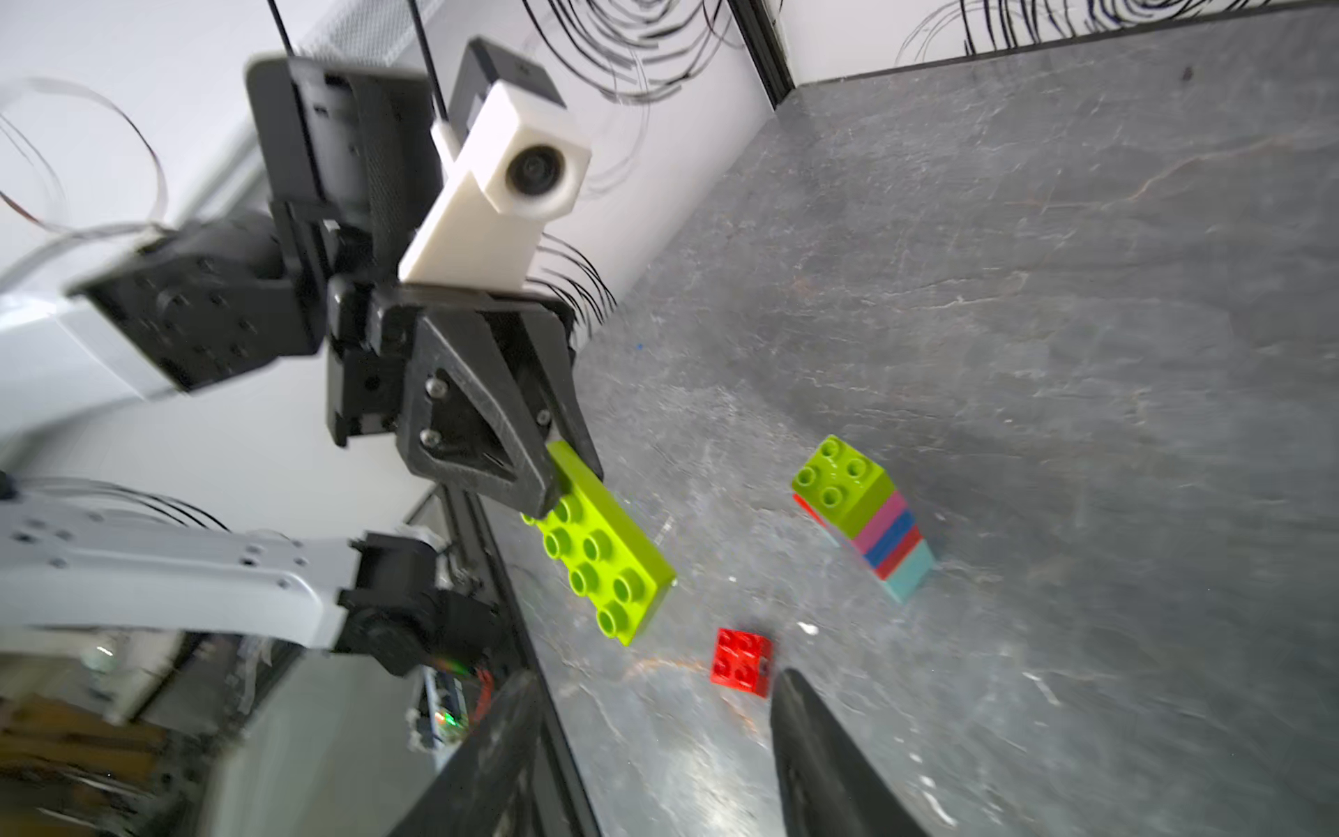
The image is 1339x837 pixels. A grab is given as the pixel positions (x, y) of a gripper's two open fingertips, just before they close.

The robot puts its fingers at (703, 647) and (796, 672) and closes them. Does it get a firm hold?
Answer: Yes

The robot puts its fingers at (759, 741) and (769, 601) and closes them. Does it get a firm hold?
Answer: Yes

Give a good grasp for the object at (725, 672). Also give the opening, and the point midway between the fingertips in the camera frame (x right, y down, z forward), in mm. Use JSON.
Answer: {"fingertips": [[717, 717], [769, 607]], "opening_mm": 73, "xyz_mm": [58, 150, 309]}

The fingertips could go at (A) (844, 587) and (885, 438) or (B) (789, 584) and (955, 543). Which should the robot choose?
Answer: A

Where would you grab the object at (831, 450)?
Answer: [[813, 546], [887, 460]]

